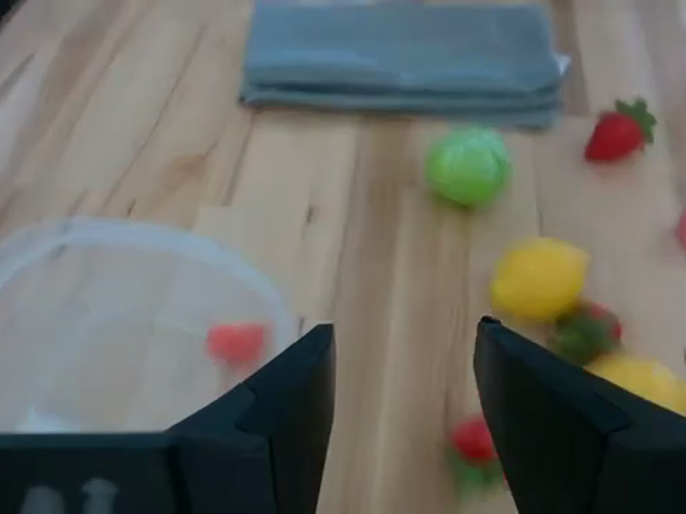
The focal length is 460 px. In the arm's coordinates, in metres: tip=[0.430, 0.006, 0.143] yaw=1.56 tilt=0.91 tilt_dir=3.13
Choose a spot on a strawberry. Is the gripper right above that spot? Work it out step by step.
Strawberry: pixel (622, 134)
Going straight down, the gripper lands at: (378, 453)
Error right in the picture ≈ 0.161 m
Error up in the picture ≈ 0.189 m
Picture right, in the arm's axes = (cos(yaw), sin(yaw)) = (cos(1.56), sin(1.56)) = (0.011, 1.000)
Picture up, in the arm's axes = (-sin(yaw), cos(yaw)) = (-1.000, 0.011)
Move = error right × picture right + error up × picture up = 0.161 × (0.011, 1.000) + 0.189 × (-1.000, 0.011) = (-0.187, 0.163) m
New position = tip + move = (0.430, 0.006) + (-0.187, 0.163) = (0.243, 0.169) m
Distance to move = √((-0.187)² + 0.163²) = 0.248 m
Lined up (within 0.02 m)? 0.248 ≥ 0.02, so no
